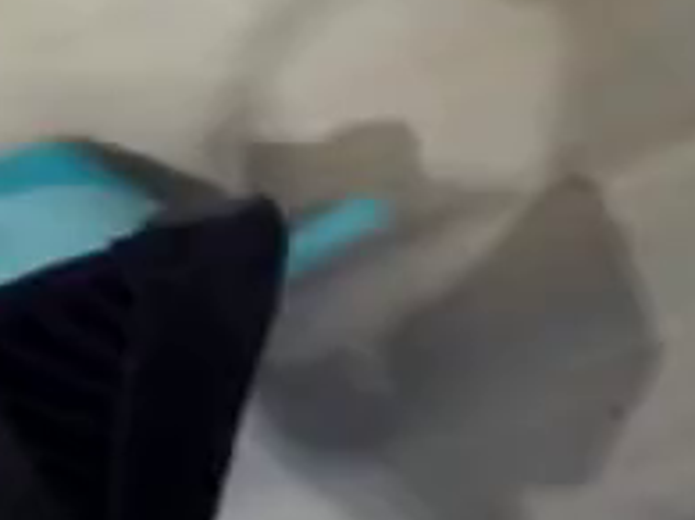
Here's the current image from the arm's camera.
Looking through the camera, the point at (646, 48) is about 30.3 centimetres away.
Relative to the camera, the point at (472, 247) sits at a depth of 31.4 centimetres.
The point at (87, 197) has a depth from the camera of 30.4 centimetres.
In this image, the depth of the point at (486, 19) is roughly 30.7 centimetres.
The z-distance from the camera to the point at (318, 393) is 32.3 centimetres.
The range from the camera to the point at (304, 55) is 31.3 centimetres.
